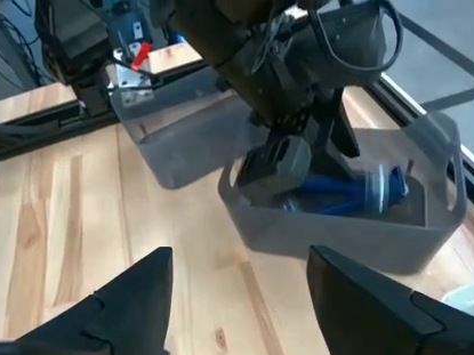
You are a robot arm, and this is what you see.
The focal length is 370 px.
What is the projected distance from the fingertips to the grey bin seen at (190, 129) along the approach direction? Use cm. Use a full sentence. Counting only the direction the gripper points, the grey bin seen at (190, 129) is ahead of the jaw tips by 30.4 cm.
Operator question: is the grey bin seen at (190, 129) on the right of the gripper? nope
